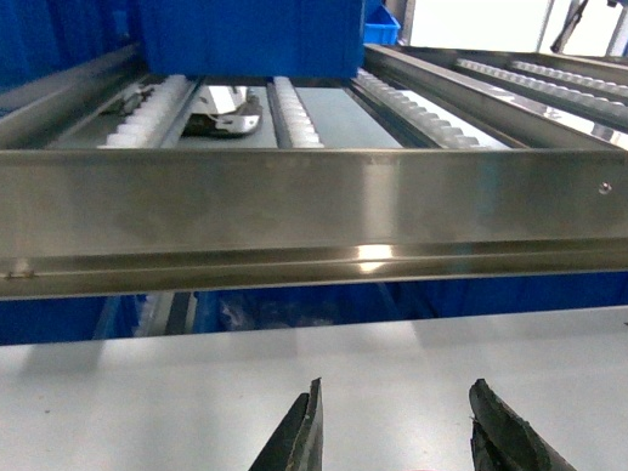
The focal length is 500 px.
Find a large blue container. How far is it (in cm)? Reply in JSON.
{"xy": [192, 37], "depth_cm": 70.0}
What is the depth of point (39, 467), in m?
0.32
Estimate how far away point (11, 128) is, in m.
0.35
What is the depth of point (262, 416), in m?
0.37
